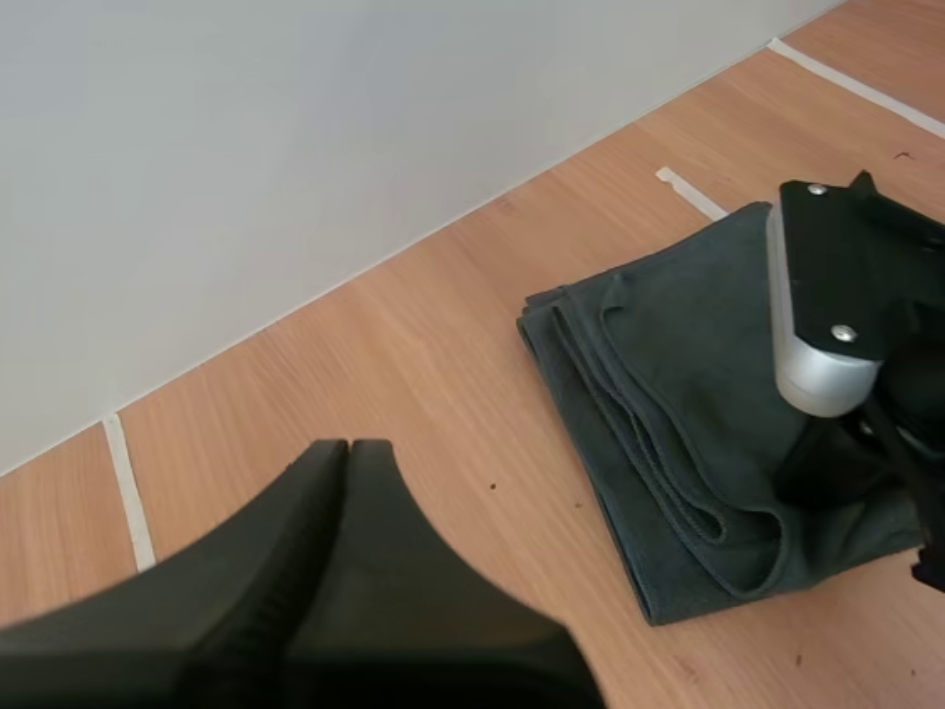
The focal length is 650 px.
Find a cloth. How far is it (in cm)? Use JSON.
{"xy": [652, 352], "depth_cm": 39.2}
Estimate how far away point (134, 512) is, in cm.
42.6
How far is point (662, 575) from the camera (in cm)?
32.1
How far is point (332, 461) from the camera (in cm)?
11.1
